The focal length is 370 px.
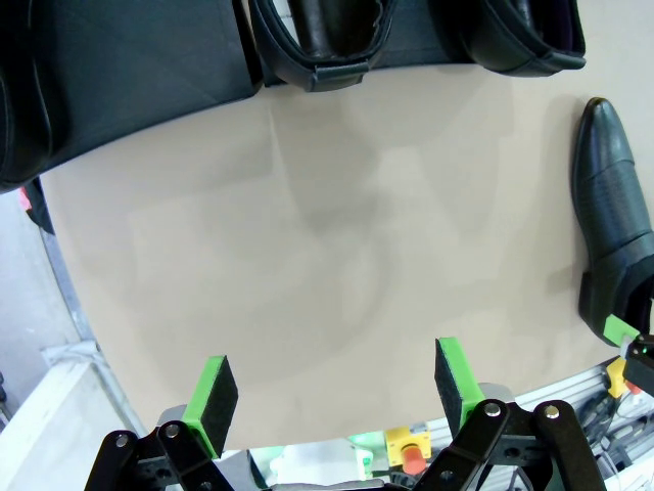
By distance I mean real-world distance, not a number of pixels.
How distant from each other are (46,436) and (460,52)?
1605 mm

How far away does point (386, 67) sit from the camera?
23.3 centimetres

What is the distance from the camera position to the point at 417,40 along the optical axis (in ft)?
0.728

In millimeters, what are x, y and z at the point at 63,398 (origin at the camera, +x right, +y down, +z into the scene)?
(-1073, 589, 1135)

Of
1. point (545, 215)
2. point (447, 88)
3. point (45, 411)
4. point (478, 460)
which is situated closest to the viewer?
point (478, 460)

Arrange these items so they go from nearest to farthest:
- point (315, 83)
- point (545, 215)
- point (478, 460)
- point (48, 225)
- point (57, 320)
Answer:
point (478, 460) < point (315, 83) < point (545, 215) < point (48, 225) < point (57, 320)

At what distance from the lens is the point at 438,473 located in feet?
0.245

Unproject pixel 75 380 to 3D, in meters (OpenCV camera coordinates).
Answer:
(-1.084, 0.544, 1.246)

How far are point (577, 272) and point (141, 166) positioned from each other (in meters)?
0.474

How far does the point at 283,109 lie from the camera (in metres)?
0.293

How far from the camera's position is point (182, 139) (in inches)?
11.59

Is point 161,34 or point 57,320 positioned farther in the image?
point 57,320

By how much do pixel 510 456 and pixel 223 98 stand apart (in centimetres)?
25.0

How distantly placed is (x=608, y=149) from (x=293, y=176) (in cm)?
30.1

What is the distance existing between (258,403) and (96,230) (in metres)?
0.256

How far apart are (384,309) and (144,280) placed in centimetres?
24.1

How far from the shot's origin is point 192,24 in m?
0.199

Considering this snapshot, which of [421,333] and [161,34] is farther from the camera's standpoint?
[421,333]

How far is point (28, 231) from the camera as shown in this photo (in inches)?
46.62

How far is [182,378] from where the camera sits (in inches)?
14.92

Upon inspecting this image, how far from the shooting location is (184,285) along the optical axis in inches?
13.43

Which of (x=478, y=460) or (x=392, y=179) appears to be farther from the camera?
(x=392, y=179)

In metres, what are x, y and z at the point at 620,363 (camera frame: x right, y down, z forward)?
(0.586, 0.226, 0.563)
